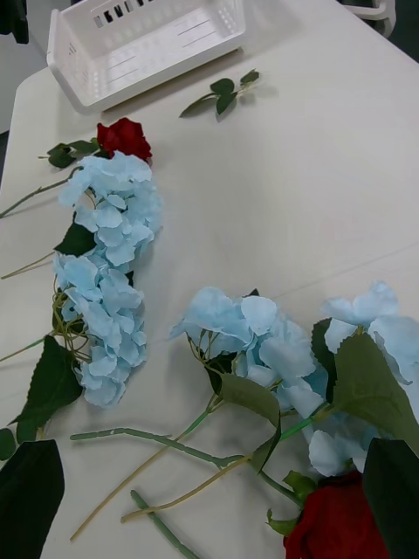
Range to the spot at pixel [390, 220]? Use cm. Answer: 37.4 centimetres
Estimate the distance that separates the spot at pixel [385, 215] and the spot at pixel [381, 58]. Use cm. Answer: 29.9 centimetres
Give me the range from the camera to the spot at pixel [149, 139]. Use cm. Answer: 59.3 centimetres
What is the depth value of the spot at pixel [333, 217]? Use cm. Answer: 40.0 centimetres
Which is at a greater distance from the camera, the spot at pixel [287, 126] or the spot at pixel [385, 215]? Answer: The spot at pixel [287, 126]
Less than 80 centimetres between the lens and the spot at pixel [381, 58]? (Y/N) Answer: Y
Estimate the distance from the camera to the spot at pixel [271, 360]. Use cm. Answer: 27.6 centimetres
